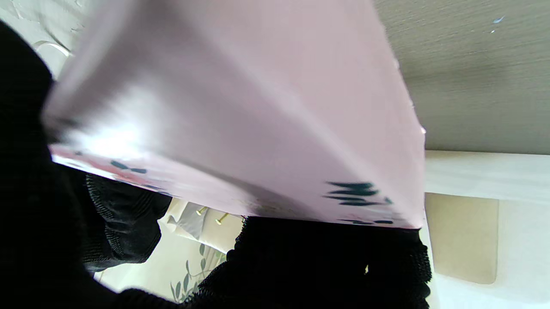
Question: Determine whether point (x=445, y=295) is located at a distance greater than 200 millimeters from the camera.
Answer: yes

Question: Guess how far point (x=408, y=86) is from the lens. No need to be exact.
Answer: 239 millimeters

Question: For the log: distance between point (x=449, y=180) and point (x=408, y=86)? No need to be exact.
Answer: 191 millimeters

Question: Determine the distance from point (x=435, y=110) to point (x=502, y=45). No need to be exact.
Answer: 115 millimeters

